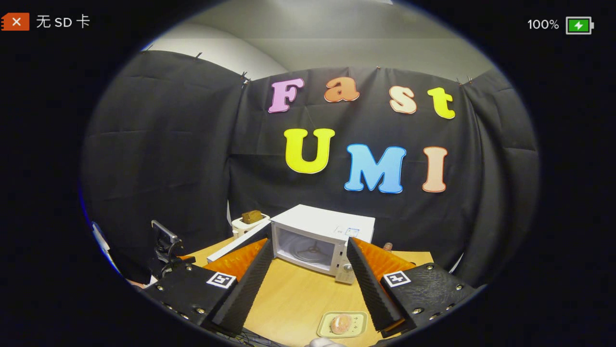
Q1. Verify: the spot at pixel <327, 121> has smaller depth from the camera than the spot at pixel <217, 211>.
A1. yes

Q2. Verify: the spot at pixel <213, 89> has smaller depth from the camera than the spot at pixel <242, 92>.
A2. yes

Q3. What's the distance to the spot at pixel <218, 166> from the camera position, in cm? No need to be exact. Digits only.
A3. 110

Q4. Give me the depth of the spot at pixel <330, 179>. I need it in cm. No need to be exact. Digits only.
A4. 98

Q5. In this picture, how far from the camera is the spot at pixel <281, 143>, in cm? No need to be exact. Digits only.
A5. 106

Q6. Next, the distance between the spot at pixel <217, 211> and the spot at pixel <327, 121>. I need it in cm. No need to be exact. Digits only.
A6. 117

